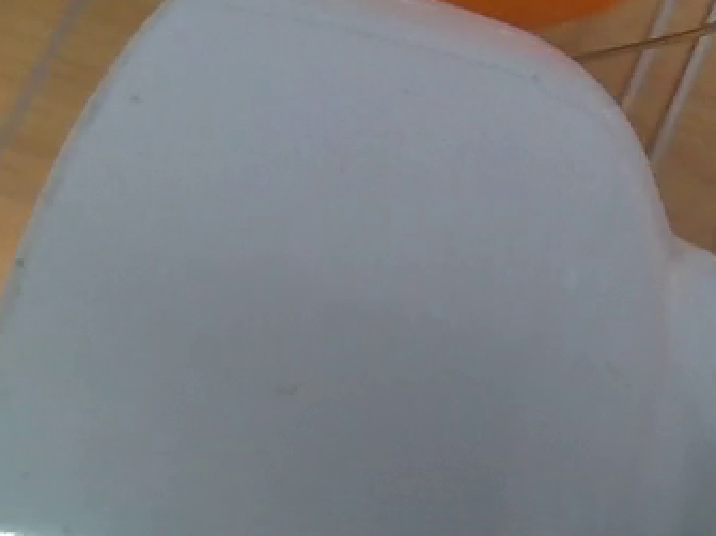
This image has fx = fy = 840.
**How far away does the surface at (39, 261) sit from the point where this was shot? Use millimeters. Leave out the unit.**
63

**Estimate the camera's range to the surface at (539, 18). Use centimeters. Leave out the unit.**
19.8

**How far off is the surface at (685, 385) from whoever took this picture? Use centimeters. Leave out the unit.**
7.1

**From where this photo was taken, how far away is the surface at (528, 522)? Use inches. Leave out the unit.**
2.4

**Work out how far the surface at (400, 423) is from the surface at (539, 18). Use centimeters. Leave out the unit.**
15.9

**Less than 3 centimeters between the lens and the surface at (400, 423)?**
No.

